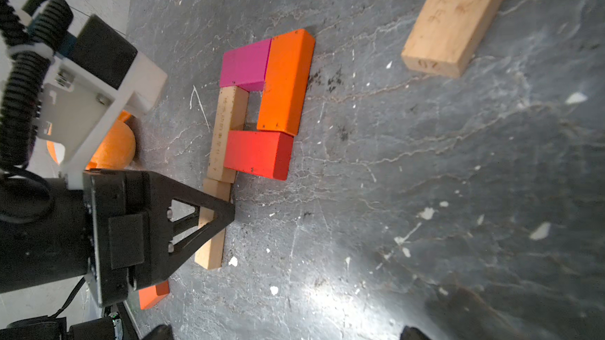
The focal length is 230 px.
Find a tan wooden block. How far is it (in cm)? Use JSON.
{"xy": [453, 20], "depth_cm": 9.6}
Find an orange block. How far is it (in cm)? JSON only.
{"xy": [291, 49], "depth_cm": 15.4}
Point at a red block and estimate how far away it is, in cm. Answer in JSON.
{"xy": [257, 150], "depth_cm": 17.2}
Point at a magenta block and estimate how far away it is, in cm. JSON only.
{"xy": [245, 60], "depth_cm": 18.6}
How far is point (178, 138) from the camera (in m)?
0.295
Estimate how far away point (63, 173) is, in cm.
13.8
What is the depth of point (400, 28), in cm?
12.3
